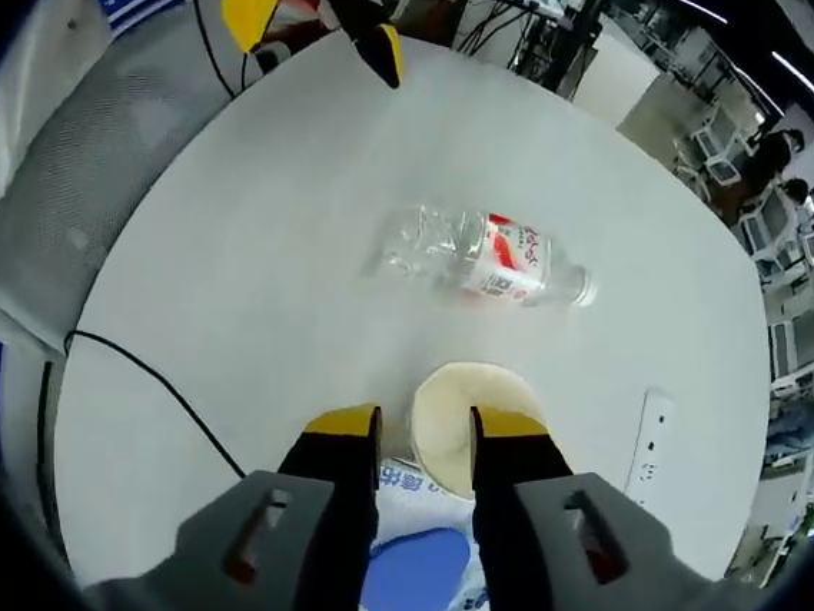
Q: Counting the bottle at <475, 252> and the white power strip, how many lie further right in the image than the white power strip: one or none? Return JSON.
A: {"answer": "none"}
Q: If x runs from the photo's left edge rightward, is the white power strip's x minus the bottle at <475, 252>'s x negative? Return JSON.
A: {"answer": "no"}
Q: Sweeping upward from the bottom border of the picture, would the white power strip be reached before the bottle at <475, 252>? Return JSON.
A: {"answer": "yes"}
